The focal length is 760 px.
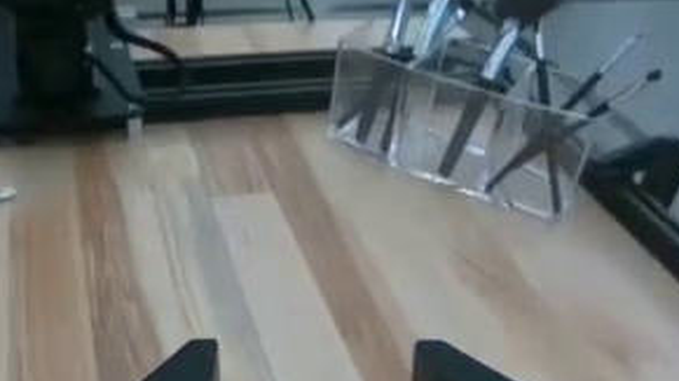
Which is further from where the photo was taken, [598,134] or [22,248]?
[598,134]

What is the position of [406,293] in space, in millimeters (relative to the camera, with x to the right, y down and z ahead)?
(38, 61, 451)

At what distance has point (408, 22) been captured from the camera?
21.98 inches

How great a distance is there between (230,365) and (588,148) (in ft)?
0.894

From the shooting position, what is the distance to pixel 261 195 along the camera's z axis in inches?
20.21

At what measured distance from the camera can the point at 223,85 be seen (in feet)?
1.975

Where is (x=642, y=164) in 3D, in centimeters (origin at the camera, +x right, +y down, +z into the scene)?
(20.9, -1.7, 56.3)

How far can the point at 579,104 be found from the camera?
52.1 cm

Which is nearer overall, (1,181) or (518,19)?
(1,181)

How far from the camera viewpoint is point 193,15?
1.406 m

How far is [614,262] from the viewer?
503mm

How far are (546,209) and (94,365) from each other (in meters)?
0.319

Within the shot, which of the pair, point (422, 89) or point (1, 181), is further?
point (422, 89)

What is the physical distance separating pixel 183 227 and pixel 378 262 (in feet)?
0.403

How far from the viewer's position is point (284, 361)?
15.44 inches

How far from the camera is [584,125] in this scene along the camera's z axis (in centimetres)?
50.1

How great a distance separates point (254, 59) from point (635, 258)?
330 mm

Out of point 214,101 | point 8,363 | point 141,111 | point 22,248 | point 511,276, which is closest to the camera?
point 8,363

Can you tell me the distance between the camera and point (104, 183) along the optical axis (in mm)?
501

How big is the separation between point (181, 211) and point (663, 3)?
359.9 centimetres

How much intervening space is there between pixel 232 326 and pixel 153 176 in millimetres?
153

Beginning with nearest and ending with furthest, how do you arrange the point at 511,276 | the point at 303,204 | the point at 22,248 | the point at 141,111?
the point at 22,248 → the point at 511,276 → the point at 303,204 → the point at 141,111

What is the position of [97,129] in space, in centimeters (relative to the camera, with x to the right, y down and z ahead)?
(-18.0, -4.5, 55.0)
